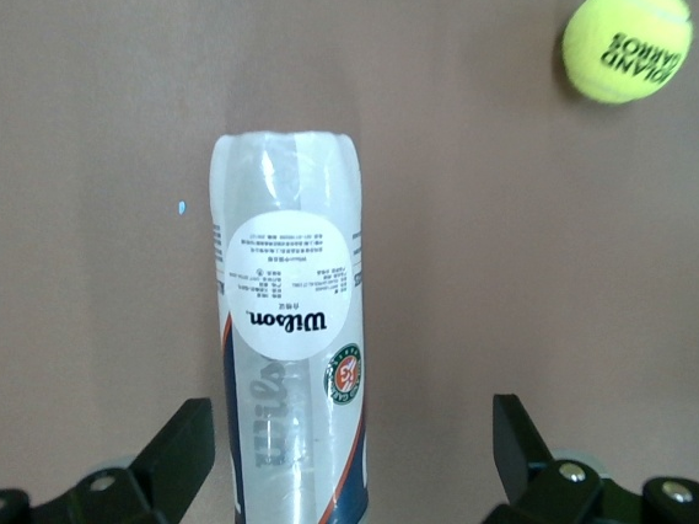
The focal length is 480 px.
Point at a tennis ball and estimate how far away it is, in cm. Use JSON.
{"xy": [625, 41], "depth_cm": 25.6}
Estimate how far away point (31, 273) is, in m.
0.251
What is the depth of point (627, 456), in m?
0.372
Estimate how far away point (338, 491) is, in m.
0.236
